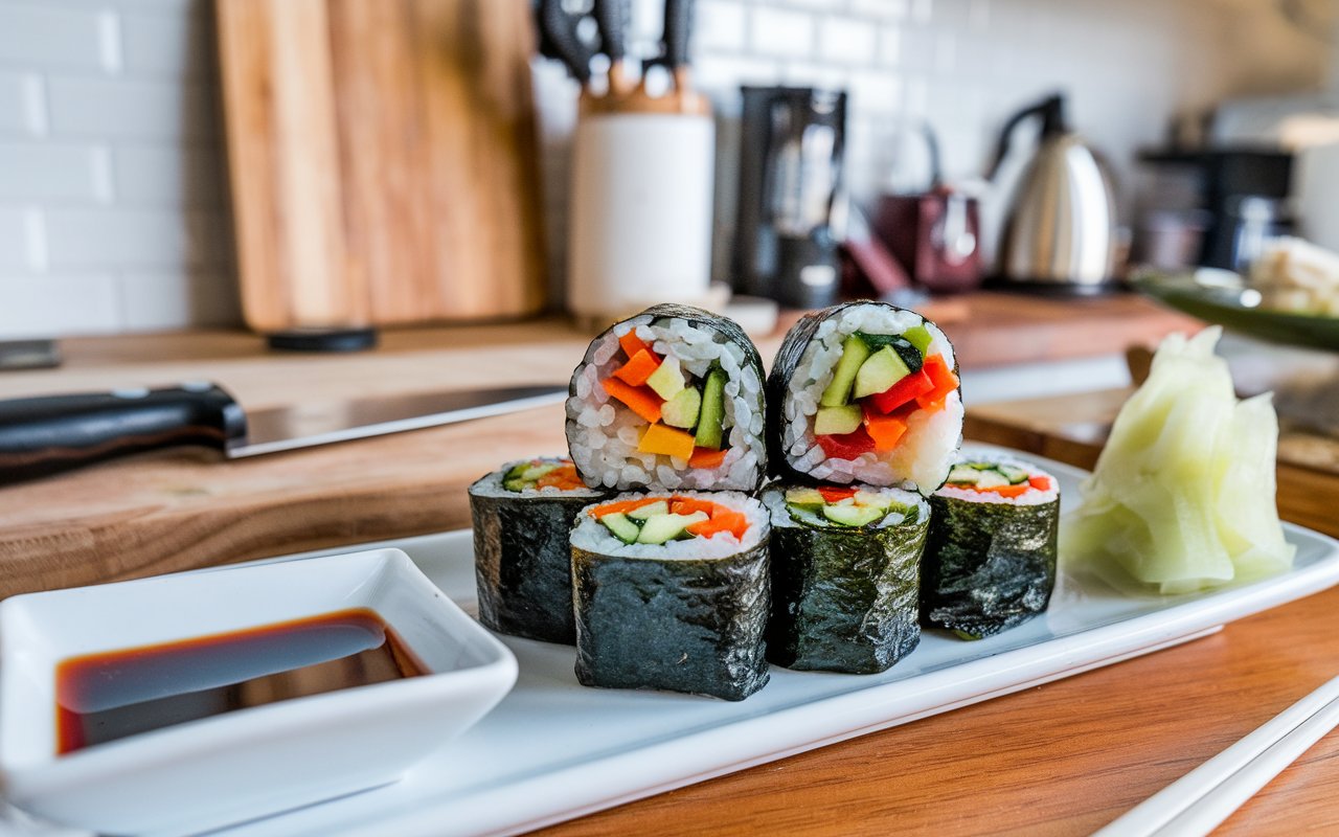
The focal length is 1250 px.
[INFO] real length of the cucumber slice @ (712, 411): 18 mm
[INFO] camera range to the nori seaweed wrapper @ (697, 321): 288 mm
[INFO] the nori seaweed wrapper @ (697, 321) - width: 47 mm
[INFO] gripper opening for the sushi roll @ (671, 593): 42 mm
[INFO] range to the cucumber slice @ (712, 411): 283 mm
[INFO] the sushi roll @ (671, 593) range from camera: 259 mm
